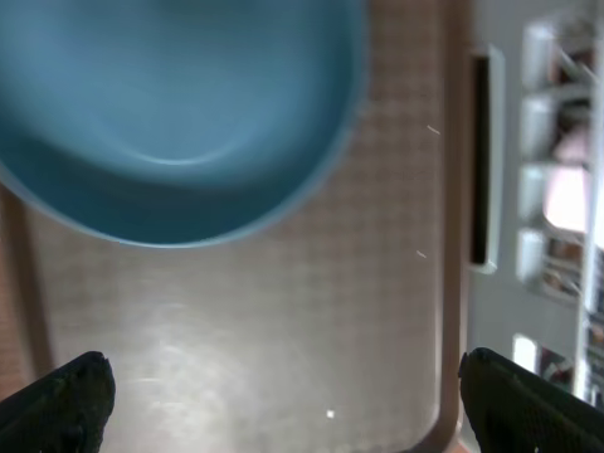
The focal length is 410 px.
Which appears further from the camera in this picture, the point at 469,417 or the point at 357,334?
the point at 357,334

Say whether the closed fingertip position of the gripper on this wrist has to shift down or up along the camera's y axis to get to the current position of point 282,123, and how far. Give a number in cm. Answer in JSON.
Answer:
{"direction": "up", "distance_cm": 9.8}

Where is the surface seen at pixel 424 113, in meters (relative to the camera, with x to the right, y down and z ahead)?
(0.085, -0.079, 0.290)

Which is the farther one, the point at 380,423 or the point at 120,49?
the point at 380,423

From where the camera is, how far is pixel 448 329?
32.1 centimetres

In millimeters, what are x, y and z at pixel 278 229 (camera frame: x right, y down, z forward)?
(-16, 2, 275)

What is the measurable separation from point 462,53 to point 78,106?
0.816 feet

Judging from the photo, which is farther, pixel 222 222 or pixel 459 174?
pixel 459 174

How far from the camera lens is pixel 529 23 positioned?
0.239 m

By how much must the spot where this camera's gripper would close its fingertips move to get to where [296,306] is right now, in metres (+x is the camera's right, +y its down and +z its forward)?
(0.001, 0.022, 0.193)

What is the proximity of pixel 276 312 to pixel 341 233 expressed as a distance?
2.82 inches

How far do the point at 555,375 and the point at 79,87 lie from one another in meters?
0.331

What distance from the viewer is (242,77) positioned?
25.0 cm

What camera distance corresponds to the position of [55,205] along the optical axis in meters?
0.196

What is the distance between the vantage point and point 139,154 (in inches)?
9.55

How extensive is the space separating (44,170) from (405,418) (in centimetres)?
31.1

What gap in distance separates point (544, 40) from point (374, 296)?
0.622 feet

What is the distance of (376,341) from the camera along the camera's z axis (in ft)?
1.019

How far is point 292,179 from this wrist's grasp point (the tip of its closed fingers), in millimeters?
151

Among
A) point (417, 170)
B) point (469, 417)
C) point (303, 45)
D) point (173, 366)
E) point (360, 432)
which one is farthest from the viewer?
point (360, 432)

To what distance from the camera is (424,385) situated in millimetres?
330

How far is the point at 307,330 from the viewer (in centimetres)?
29.3

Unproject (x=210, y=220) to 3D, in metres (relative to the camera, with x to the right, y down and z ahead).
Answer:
(-0.052, -0.003, 0.229)

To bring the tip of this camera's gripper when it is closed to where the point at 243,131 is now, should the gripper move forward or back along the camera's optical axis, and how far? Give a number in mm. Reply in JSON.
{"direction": "forward", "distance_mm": 161}

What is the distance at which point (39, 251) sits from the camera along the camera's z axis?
9.31 inches

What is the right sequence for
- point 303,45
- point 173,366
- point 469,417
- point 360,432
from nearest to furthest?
point 469,417
point 303,45
point 173,366
point 360,432

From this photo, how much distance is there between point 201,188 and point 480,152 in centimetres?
18.8
